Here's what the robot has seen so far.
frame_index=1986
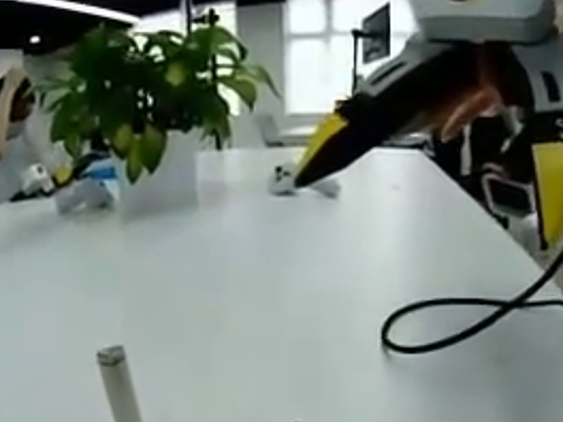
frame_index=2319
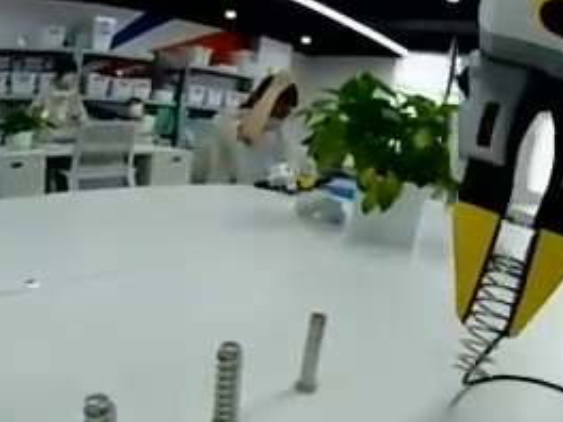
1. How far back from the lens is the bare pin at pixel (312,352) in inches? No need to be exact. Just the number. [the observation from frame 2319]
12
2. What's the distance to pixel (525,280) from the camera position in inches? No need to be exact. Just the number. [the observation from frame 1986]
15
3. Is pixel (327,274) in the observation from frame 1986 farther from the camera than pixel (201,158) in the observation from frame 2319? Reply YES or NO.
NO
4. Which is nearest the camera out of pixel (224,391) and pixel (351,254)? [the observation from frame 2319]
pixel (224,391)
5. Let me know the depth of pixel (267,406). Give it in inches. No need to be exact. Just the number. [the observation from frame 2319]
11
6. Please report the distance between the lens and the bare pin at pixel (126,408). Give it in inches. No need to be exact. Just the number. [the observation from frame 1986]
6
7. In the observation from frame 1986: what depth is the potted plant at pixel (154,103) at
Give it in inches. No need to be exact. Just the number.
26
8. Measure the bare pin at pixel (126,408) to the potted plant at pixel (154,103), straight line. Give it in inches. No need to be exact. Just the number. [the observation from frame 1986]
23
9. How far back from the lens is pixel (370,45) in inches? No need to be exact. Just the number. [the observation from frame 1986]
111
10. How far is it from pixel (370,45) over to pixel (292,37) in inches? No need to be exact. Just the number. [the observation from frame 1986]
114
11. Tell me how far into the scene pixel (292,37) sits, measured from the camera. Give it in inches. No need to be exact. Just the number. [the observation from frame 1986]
215
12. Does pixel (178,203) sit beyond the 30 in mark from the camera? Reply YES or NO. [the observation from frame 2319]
YES
